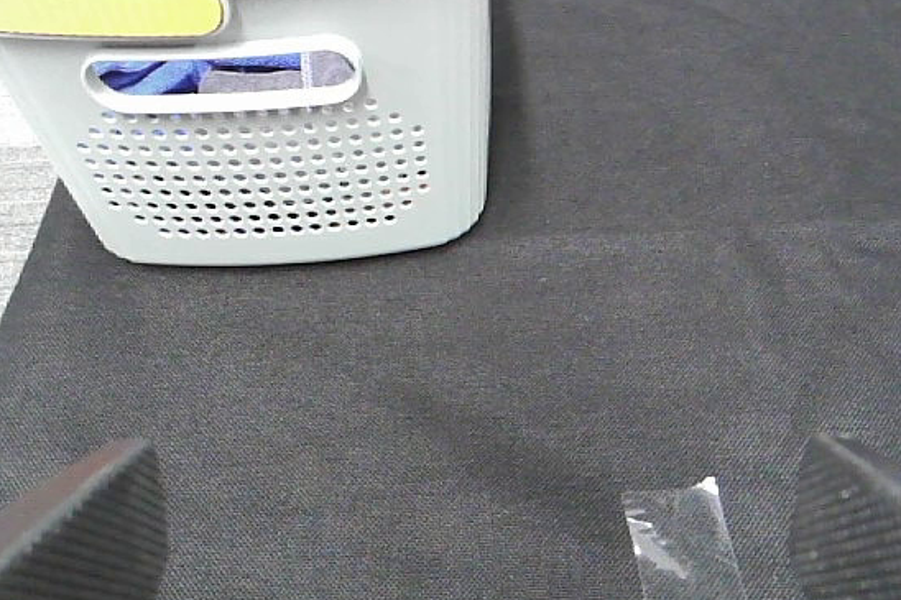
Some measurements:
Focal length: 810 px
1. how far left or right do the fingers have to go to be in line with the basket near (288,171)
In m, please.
left: 0.092 m
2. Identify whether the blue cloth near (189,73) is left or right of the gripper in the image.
left
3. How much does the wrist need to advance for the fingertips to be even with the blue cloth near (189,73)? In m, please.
0.406 m
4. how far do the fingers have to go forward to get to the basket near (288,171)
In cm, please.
30.0 cm
